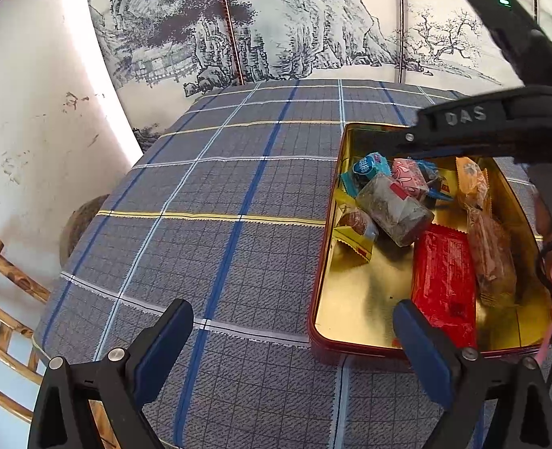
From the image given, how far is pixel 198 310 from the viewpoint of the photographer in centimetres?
18.5

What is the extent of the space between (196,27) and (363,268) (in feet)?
2.586

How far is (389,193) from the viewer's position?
0.620 feet

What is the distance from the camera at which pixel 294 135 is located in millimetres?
353

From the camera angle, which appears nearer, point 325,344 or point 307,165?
point 325,344

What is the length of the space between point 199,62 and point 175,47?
0.101 metres

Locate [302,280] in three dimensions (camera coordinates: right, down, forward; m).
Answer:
(0.020, 0.044, 0.191)

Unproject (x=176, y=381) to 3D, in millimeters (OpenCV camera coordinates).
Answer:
(-75, 114, 145)

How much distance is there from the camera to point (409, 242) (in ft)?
0.600

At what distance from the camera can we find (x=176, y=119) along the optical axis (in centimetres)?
80.0

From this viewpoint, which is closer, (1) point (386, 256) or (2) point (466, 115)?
(2) point (466, 115)

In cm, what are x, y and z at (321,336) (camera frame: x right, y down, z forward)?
(2.2, 5.5, 11.2)

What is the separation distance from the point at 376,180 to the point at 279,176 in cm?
12.1

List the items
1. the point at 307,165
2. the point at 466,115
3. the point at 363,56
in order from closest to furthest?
the point at 466,115
the point at 307,165
the point at 363,56

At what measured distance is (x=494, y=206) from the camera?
18.6cm

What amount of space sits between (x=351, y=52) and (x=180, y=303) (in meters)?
0.767

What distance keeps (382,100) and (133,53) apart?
2.612ft

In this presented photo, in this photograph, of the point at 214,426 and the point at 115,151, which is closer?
the point at 214,426

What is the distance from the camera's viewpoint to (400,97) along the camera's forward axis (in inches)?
17.14

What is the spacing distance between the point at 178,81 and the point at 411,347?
2.925 ft

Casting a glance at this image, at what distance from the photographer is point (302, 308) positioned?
0.576 feet

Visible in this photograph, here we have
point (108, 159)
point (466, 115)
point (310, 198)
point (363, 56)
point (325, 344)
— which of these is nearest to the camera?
point (466, 115)

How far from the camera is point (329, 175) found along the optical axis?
0.901 feet
